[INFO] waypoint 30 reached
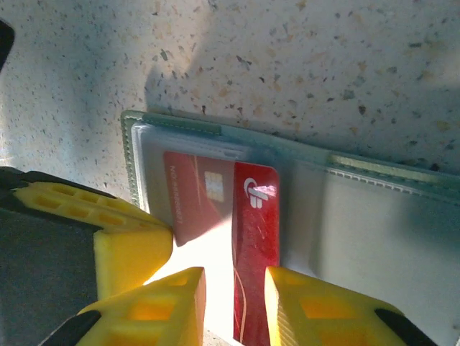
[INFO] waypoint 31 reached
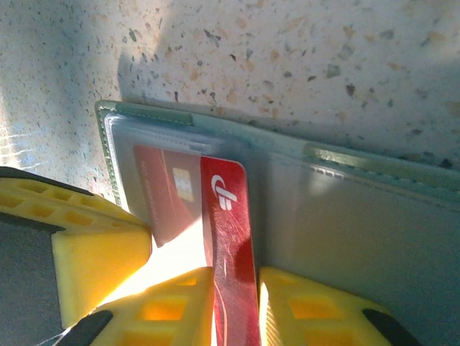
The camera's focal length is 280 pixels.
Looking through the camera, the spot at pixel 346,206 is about 0.07 meters away.
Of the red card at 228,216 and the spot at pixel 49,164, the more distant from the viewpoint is the spot at pixel 49,164.
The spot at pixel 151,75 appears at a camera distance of 0.10 meters.
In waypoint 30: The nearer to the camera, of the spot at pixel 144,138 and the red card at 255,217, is the red card at 255,217.
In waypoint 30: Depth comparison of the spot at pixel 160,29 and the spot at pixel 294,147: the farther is the spot at pixel 160,29.
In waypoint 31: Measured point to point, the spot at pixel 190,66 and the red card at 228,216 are 0.05 meters apart.
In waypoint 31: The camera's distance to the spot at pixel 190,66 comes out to 0.09 meters.
